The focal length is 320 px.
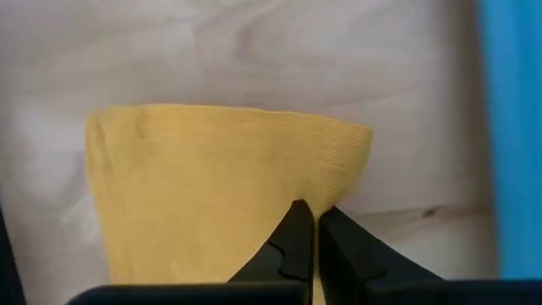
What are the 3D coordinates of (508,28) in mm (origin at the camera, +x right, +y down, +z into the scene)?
(82, -43, 109)

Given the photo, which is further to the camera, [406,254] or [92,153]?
[92,153]

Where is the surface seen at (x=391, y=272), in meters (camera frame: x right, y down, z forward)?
(0.023, 0.023, 0.060)

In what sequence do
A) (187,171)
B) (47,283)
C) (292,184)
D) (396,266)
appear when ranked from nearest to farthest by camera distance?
(396,266)
(292,184)
(187,171)
(47,283)

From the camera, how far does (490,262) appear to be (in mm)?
121

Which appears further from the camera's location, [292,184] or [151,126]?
[151,126]

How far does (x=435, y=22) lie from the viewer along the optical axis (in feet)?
0.383

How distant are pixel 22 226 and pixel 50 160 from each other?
0.043 meters

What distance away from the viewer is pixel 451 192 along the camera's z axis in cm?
12.2

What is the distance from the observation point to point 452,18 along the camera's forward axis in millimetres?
115

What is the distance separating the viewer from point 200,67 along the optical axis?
0.141 meters

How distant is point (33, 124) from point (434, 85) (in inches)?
7.45

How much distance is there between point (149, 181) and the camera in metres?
0.152

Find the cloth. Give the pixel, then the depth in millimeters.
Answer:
(206, 191), 144 millimeters

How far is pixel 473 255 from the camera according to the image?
0.402ft

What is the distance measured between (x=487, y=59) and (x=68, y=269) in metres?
0.217

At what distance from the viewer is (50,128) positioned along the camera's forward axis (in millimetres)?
164

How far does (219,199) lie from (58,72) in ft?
0.336
